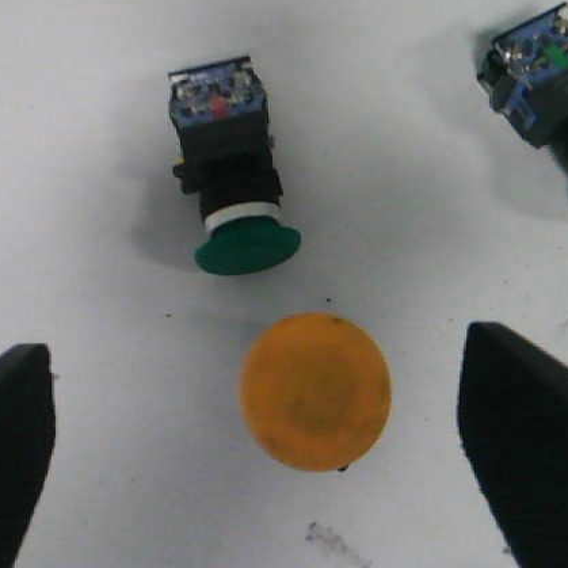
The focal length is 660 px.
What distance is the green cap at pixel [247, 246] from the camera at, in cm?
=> 23.1 cm
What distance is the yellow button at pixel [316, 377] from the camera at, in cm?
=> 16.8 cm
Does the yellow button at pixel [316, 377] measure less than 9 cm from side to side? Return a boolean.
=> true
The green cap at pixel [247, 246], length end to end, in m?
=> 0.038 m
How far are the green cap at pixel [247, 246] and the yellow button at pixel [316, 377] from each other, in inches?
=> 2.8 in
